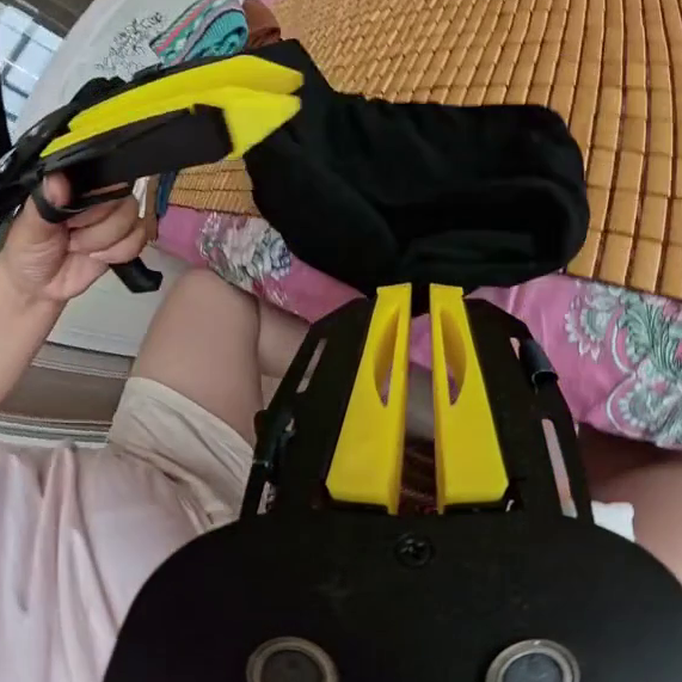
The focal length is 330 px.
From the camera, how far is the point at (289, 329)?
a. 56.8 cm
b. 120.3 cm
a
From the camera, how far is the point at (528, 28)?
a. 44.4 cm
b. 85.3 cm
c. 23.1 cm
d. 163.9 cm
c
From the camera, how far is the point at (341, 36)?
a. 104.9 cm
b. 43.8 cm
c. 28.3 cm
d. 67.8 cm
b
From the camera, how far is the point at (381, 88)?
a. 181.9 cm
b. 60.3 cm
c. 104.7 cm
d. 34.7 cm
d
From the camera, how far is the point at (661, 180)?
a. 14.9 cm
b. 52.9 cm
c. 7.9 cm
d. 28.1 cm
a
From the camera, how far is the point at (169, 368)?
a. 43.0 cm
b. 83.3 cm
a
